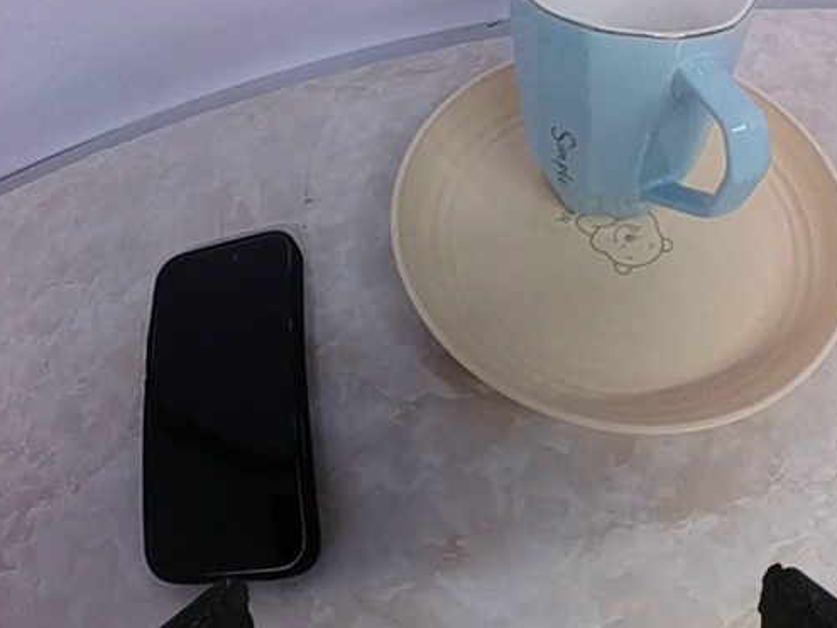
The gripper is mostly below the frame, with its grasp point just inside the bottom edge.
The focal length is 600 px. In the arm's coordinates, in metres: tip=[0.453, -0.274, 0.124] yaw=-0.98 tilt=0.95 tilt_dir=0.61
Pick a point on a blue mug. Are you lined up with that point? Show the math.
Blue mug: pixel (629, 5)
Going straight down, the gripper lands at: (517, 615)
Error right in the image ≈ 0.052 m
Error up in the image ≈ 0.198 m
Image right, in the arm's axes = (cos(yaw), sin(yaw)) = (cos(-0.98), sin(-0.98)) = (0.557, -0.830)
Image up, in the arm's axes = (-sin(yaw), cos(yaw)) = (0.830, 0.557)
Move = error right * image right + error up * image up = 0.052 * (0.557, -0.830) + 0.198 * (0.830, 0.557) = (0.193, 0.067) m
New position = tip + move = (0.453, -0.274) + (0.193, 0.067) = (0.646, -0.207) m
Distance to move = sqrt(0.193^2 + 0.067^2) = 0.204 m
Lined up (within 0.02 m)? 0.204 >= 0.02, so no
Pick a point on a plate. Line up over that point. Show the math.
Plate: pixel (663, 322)
Going straight down, the gripper lands at: (517, 615)
Error right in the image ≈ 0.064 m
Error up in the image ≈ 0.109 m
Image right, in the arm's axes = (cos(yaw), sin(yaw)) = (cos(-0.98), sin(-0.98)) = (0.557, -0.830)
Image up, in the arm's axes = (-sin(yaw), cos(yaw)) = (0.830, 0.557)
Move = error right * image right + error up * image up = 0.064 * (0.557, -0.830) + 0.109 * (0.830, 0.557) = (0.126, 0.008) m
New position = tip + move = (0.453, -0.274) + (0.126, 0.008) = (0.579, -0.266) m
Distance to move = sqrt(0.126^2 + 0.008^2) = 0.126 m
Lined up already (within 0.02 m)? 0.126 >= 0.02, so no
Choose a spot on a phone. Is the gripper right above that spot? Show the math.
Phone: pixel (229, 440)
Going straight down, the gripper lands at: (517, 615)
Error right in the image ≈ -0.110 m
Error up in the image ≈ 0.063 m
Image right, in the arm's axes = (cos(yaw), sin(yaw)) = (cos(-0.98), sin(-0.98)) = (0.557, -0.830)
Image up, in the arm's axes = (-sin(yaw), cos(yaw)) = (0.830, 0.557)
Move = error right * image right + error up * image up = -0.110 * (0.557, -0.830) + 0.063 * (0.830, 0.557) = (-0.009, 0.126) m
New position = tip + move = (0.453, -0.274) + (-0.009, 0.126) = (0.444, -0.148) m
Distance to move = sqrt((-0.009)^2 + 0.126^2) = 0.126 m
Lined up (within 0.02 m)? 0.126 >= 0.02, so no
